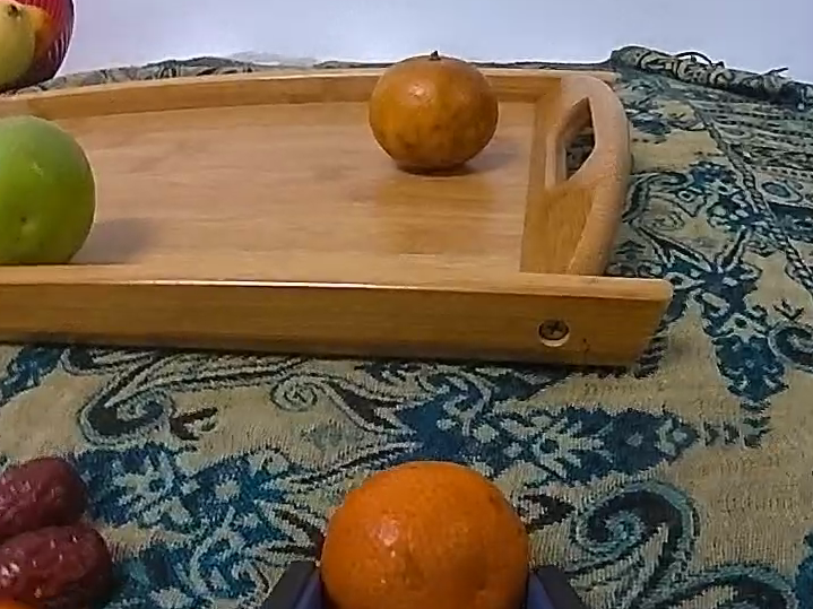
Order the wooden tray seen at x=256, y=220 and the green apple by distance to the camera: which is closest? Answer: The green apple.
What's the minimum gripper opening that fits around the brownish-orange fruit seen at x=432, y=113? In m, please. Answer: Roughly 0.054 metres.
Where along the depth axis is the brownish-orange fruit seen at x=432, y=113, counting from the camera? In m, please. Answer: Roughly 0.330 metres.
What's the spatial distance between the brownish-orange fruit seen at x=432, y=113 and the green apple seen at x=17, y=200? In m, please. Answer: Roughly 0.165 metres.
